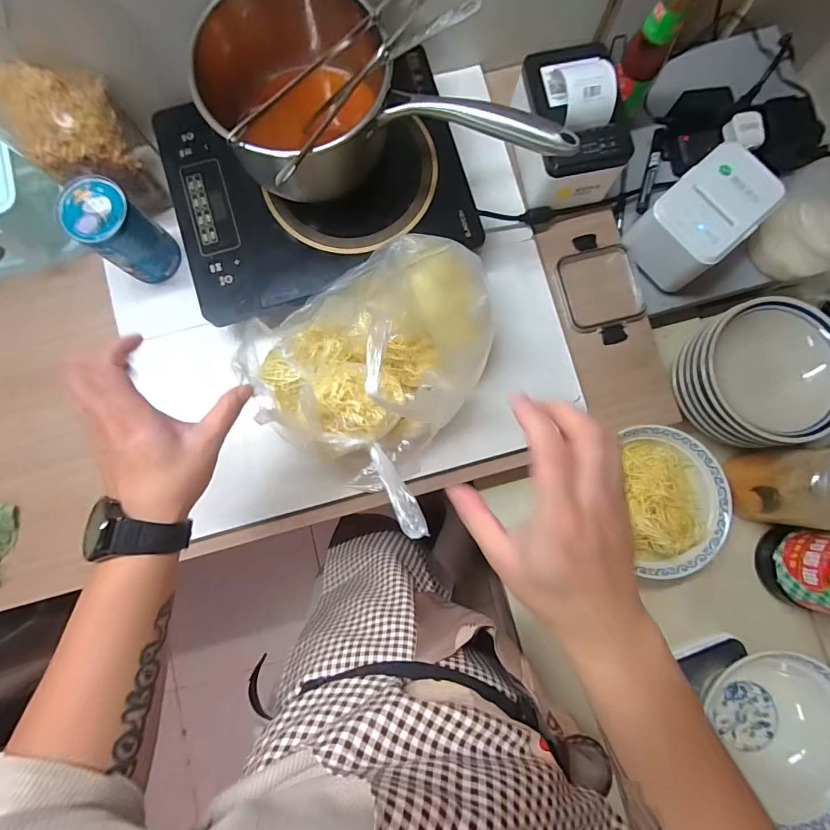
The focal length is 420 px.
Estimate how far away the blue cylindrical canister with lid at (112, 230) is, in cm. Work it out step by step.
Endpoints: (65, 185), (167, 280)
True size ≈ 16.4 cm
Size in the image = √((167 - 65)² + (280 - 185)²) = 139 px
Distance = focal length × true size / size in the image = 420 × 16.4 / 139 = 49.6 cm
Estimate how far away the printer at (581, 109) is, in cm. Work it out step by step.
Endpoints: (571, 47), (571, 208)
True size ≈ 20.1 cm
Size in the image = 208 - 47 = 161 px
Distance = focal length × true size / size in the image = 420 × 20.1 / 161 = 52.4 cm
